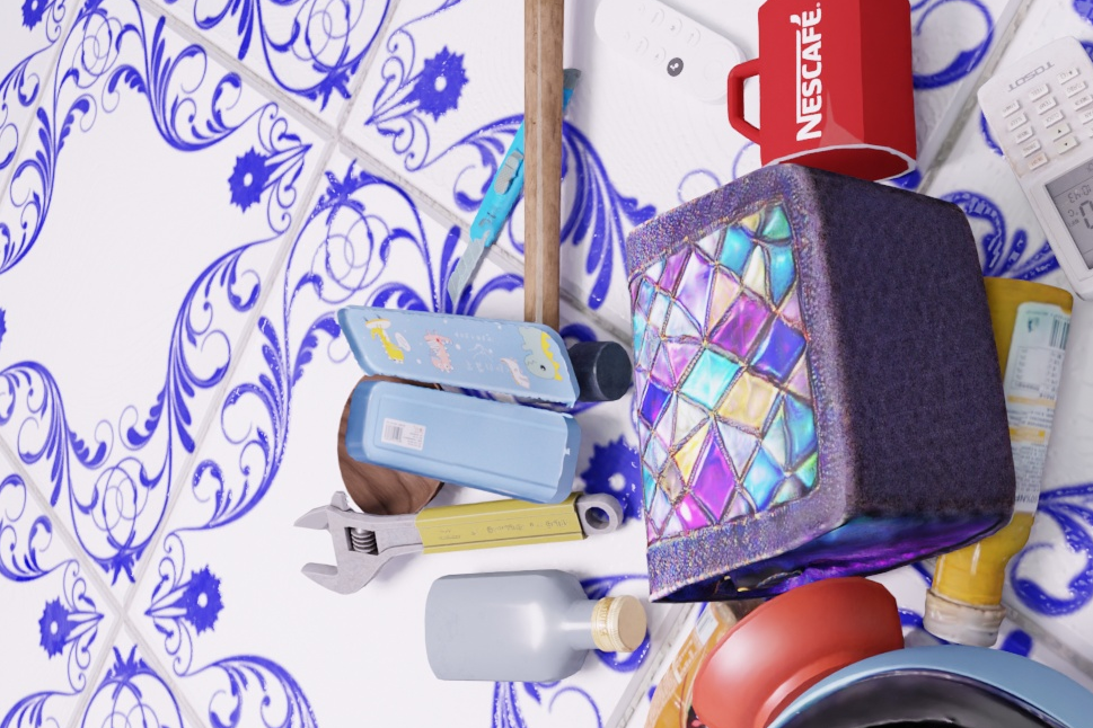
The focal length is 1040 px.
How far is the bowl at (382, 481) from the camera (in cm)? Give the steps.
Opposite edges: (387, 376), (387, 515)
Physical size ≈ 10.5 cm
Size in pixels = 515 − 376 = 139 px
Distance from the camera = focal length × physical size ÷ size in pixels = 1040 × 10.5 ÷ 139 = 78.6 cm
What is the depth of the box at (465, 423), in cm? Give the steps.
Opposite edges: (347, 431), (579, 429)
Physical size ≈ 15.9 cm
Size in pixels = √((579 − 347)² + (431 − 429)²) = 232 px
Distance from the camera = focal length × physical size ÷ size in pixels = 1040 × 15.9 ÷ 232 = 71.3 cm
